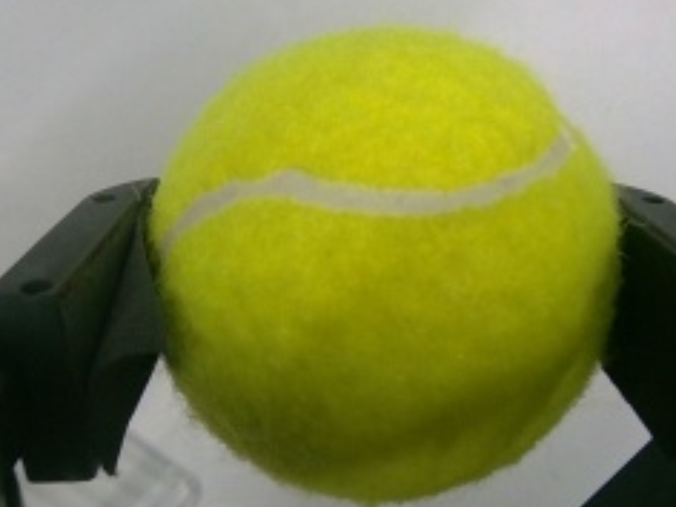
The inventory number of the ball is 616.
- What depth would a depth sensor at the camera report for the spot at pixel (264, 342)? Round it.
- 6 centimetres, roughly.
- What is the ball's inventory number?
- The ball's inventory number is 616.
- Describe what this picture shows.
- A fuzzy yellow-green tennis ball with a pale curved seam is held between two black gripper fingers, in front of a plain light grey background.
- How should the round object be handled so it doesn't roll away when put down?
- Lower it gently and release slowly
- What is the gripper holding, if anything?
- A tennis ball
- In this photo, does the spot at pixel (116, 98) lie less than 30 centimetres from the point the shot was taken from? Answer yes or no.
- yes
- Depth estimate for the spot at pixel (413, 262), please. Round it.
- Approximately 6 centimetres.
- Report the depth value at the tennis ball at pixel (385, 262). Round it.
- It's roughly 6 centimetres from the lens.
